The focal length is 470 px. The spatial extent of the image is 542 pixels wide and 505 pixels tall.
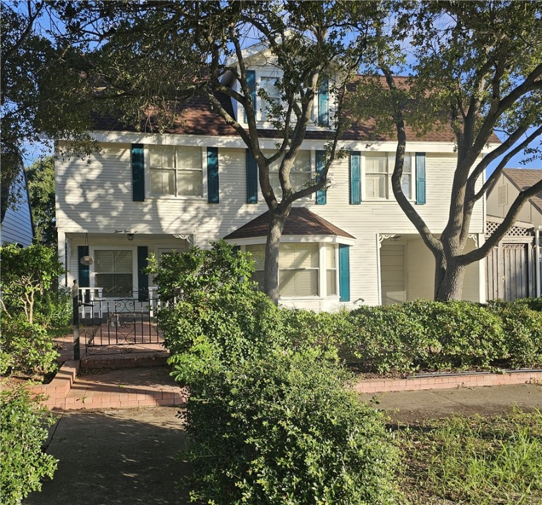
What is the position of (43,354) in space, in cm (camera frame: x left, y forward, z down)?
(351, 726, 157)

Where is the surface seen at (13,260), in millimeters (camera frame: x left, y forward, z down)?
(3951, 7234, 126)

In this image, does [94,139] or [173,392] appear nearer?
[173,392]

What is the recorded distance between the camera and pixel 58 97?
9758 mm

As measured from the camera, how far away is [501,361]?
8156mm

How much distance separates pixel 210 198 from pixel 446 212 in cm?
772

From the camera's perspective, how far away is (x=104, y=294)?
1456 cm

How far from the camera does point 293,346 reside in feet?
23.2

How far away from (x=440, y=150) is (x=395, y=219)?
2.70 meters

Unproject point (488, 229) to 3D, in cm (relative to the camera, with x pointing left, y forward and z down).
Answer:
(-767, 1664, -80)

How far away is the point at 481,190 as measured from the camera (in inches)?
442

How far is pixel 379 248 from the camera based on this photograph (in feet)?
50.1

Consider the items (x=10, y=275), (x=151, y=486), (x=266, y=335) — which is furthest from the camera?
(x=10, y=275)

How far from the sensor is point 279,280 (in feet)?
45.9

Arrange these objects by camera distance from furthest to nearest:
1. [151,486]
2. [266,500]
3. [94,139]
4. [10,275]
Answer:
[94,139] → [10,275] → [151,486] → [266,500]

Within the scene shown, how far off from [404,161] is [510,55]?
6.57m

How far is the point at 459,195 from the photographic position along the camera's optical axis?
10.8 m

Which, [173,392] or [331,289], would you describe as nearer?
[173,392]

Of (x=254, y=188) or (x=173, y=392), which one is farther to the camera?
(x=254, y=188)

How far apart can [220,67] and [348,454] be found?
9178mm

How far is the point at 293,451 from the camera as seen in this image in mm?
2844

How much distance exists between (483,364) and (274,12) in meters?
7.08

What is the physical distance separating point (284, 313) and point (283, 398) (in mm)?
3977
